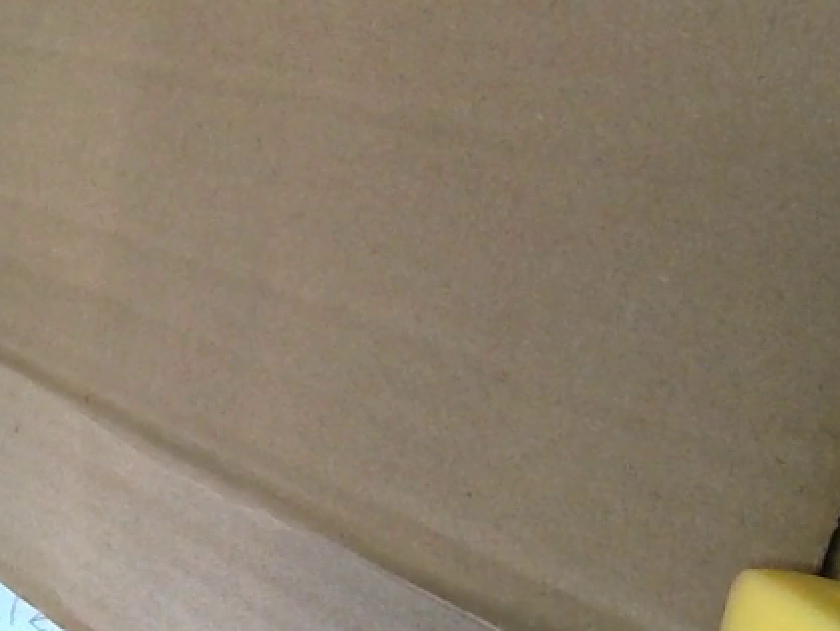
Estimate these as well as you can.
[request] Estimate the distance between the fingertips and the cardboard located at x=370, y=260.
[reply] About 53 millimetres.
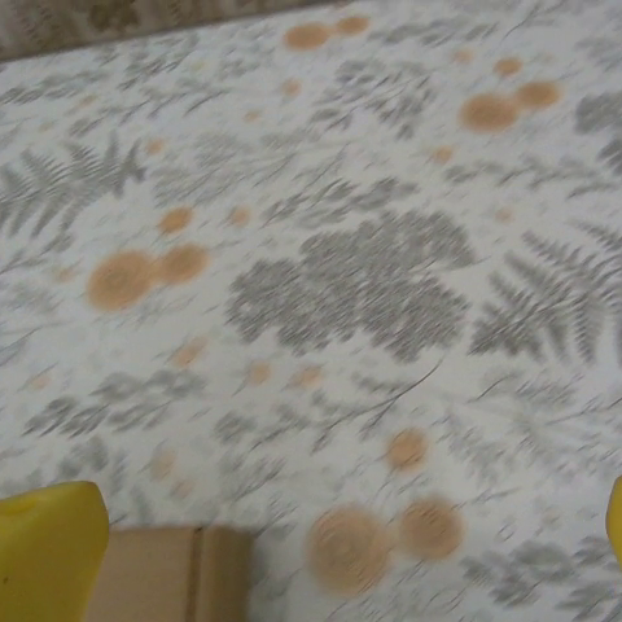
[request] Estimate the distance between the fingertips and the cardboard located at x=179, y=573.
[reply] About 139 millimetres.
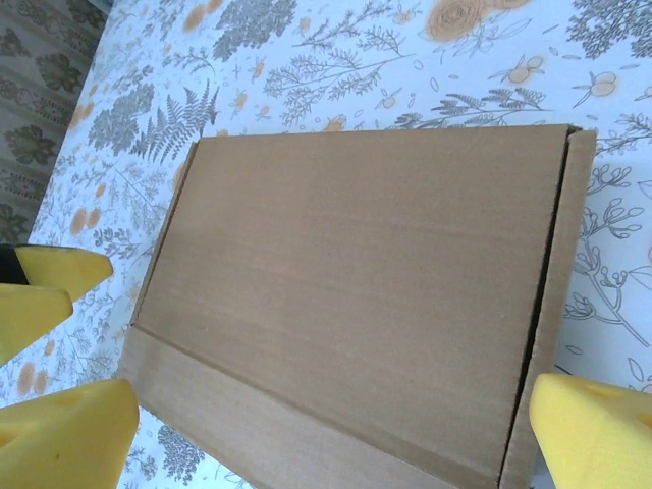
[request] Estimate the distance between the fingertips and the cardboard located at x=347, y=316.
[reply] About 113 millimetres.
